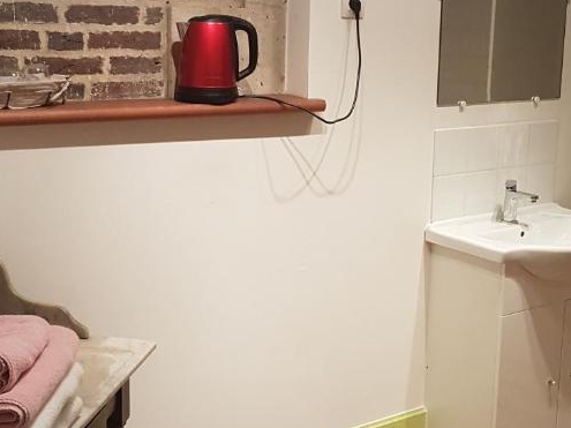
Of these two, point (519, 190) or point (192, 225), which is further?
point (519, 190)

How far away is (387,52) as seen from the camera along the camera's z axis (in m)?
2.74

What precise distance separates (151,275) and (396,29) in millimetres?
1045

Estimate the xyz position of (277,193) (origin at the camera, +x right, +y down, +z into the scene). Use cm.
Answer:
(-2, -6, 261)

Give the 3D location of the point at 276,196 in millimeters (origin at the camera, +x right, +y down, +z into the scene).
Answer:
(-26, -50, 2607)

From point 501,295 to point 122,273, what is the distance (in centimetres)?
111

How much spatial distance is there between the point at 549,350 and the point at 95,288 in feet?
4.68

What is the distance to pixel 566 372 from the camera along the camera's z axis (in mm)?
2928

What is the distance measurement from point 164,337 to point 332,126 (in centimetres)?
78

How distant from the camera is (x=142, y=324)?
243cm

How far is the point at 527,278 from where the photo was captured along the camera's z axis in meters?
2.72

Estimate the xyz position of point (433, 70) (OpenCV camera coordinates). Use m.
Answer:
(0.46, -0.45, 2.86)

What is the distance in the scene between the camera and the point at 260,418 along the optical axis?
271cm

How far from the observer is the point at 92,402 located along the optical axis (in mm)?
1694

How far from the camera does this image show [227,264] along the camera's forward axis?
8.37 ft

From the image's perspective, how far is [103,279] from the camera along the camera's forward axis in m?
2.35

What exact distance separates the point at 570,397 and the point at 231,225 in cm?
129

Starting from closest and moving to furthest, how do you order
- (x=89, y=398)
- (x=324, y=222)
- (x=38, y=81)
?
(x=89, y=398)
(x=38, y=81)
(x=324, y=222)

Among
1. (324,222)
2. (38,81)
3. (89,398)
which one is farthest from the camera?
(324,222)

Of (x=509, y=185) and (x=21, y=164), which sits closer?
(x=21, y=164)

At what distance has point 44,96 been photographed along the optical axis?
2191 millimetres

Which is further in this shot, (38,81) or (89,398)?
(38,81)

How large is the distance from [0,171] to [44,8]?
42 cm
